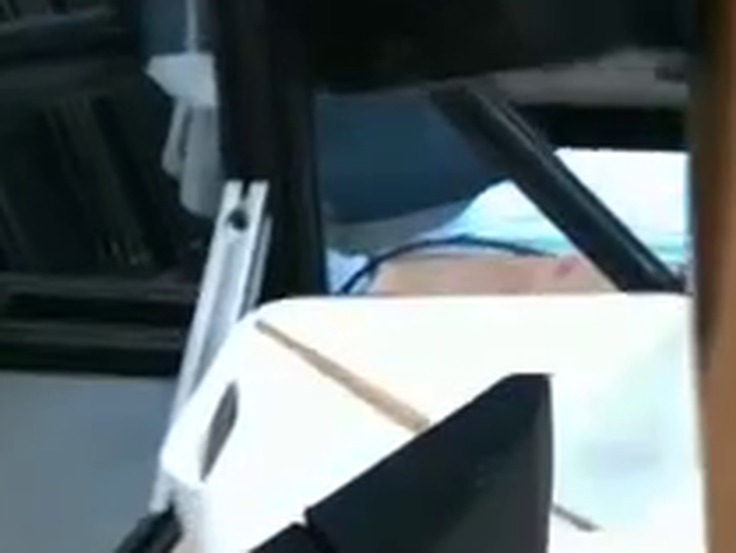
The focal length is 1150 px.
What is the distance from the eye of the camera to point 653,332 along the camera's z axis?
48.0cm

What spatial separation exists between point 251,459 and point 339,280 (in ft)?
0.53

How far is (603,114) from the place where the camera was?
3.016 ft

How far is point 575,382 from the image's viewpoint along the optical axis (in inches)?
19.36

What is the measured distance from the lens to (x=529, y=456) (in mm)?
90

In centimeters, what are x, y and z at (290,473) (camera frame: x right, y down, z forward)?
(-2.9, 8.3, 51.3)

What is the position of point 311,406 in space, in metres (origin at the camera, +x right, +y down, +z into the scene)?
(-0.021, 0.055, 0.515)

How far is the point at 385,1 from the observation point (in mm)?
130

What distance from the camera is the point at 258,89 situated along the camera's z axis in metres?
0.55

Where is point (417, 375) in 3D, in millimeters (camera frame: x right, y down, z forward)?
(23, 43, 510)

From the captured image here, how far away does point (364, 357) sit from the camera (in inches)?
20.19

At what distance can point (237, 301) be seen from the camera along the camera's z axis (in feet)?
1.82

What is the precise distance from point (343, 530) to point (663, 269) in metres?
0.49

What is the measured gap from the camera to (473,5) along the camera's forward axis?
12.1cm
